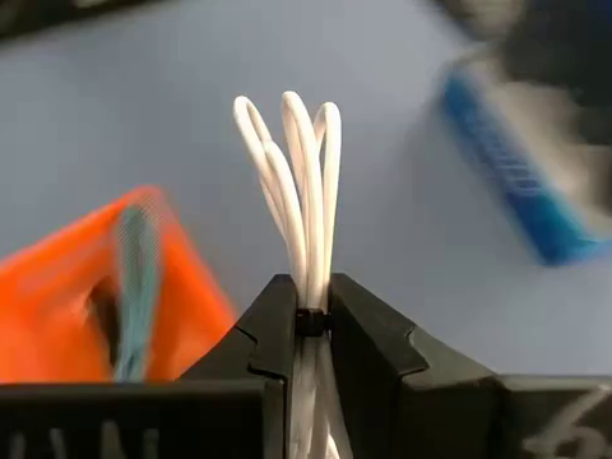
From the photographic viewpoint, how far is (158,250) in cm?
23.2

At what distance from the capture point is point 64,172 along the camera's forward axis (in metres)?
0.309

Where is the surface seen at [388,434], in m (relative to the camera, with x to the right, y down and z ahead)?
(0.013, 0.033, 0.068)

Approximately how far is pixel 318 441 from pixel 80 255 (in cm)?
19.7

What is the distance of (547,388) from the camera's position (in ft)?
0.123

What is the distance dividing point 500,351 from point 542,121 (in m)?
0.150

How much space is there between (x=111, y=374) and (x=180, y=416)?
0.795 ft

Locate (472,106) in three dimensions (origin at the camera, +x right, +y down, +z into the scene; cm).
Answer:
(12.1, -9.0, 30.8)

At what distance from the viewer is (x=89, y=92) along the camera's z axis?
34.7 cm

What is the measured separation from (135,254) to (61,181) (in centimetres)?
13.3

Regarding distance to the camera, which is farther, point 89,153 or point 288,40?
point 288,40

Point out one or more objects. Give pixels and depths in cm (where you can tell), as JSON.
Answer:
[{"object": "teal cable", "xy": [135, 283]}, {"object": "dark tie band", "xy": [310, 323]}, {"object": "orange tray", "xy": [66, 320], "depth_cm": 25.3}]

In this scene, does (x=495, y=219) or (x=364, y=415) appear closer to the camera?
(x=364, y=415)

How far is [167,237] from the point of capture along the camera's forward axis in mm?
240

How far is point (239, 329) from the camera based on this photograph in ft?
0.242

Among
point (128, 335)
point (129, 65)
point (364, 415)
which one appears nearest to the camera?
point (364, 415)

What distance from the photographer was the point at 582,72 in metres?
0.233

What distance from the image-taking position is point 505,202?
0.309m
